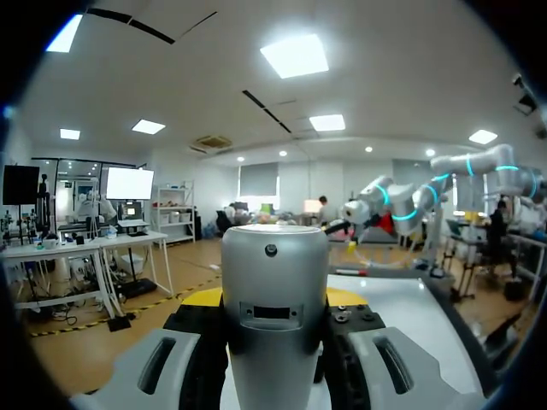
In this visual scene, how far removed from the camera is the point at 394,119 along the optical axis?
244.6 cm

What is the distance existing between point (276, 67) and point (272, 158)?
12.033ft

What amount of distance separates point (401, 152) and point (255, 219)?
13.411ft

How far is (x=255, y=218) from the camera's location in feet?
8.059

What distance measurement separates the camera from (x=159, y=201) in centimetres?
365.0

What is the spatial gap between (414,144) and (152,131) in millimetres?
5767

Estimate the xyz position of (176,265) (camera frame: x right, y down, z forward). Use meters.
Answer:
(-1.762, 0.937, 2.698)

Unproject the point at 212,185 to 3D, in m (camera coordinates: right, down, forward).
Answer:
(-2.074, -0.811, 5.439)

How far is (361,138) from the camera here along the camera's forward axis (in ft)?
11.167

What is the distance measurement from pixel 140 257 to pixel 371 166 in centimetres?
566.4

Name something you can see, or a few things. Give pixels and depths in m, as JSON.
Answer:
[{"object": "grey probe", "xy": [276, 320], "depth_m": 0.069}]

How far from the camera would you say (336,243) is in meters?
1.558

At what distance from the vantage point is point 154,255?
2.966m

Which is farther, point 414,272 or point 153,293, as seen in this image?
point 153,293

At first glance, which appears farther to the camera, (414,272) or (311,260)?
(414,272)

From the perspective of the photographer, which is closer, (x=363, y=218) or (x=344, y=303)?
(x=344, y=303)

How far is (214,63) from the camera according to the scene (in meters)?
1.439

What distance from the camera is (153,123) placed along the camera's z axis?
250.5 centimetres
